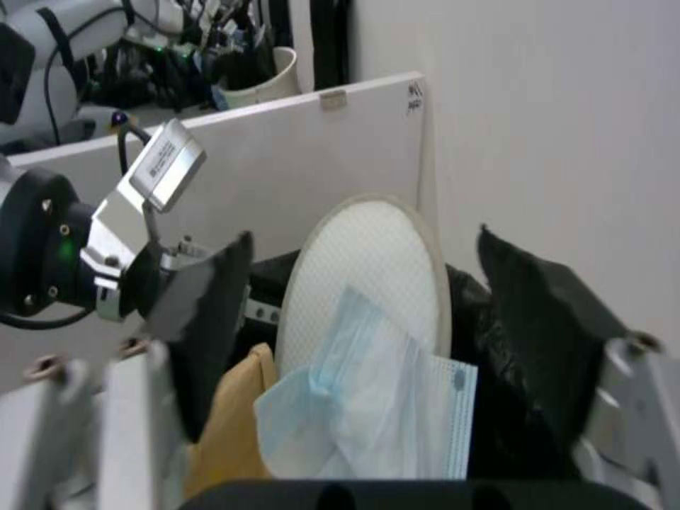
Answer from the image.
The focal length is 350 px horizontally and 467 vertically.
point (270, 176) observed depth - 57.1 centimetres
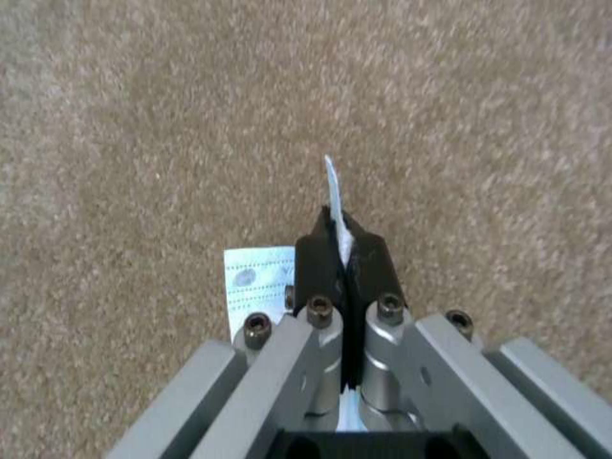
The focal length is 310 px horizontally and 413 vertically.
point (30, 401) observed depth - 14.1 centimetres
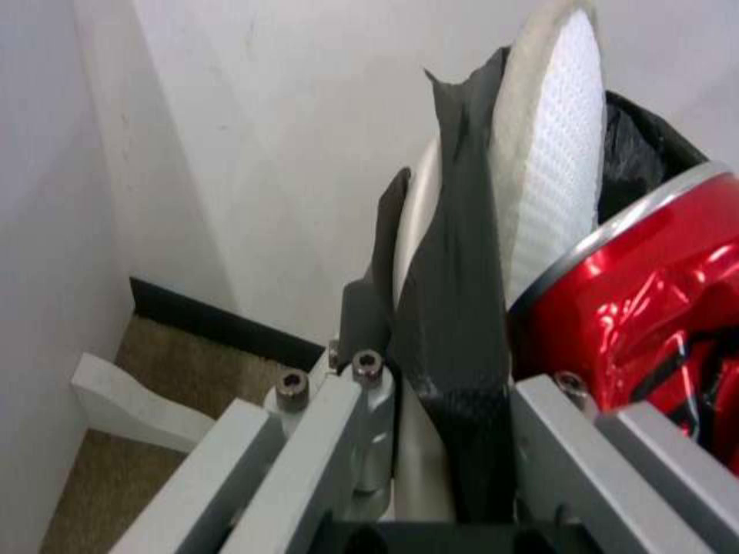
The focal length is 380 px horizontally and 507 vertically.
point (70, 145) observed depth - 23.9 centimetres
